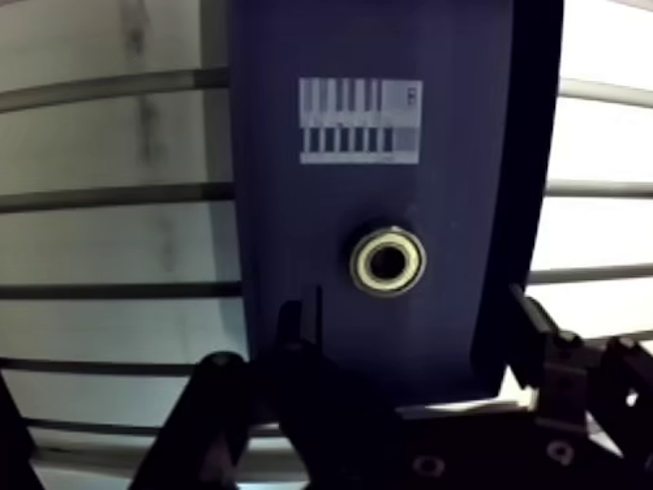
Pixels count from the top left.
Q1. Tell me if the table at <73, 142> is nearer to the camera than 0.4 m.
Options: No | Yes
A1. Yes

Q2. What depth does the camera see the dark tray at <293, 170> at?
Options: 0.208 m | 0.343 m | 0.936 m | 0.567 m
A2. 0.208 m

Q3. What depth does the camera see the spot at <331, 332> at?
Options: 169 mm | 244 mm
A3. 244 mm

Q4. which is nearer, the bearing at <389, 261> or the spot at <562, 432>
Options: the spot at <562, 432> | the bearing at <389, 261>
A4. the spot at <562, 432>

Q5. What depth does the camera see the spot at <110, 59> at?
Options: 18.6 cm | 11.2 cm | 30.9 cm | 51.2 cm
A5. 18.6 cm

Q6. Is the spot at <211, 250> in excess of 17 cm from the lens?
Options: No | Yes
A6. Yes

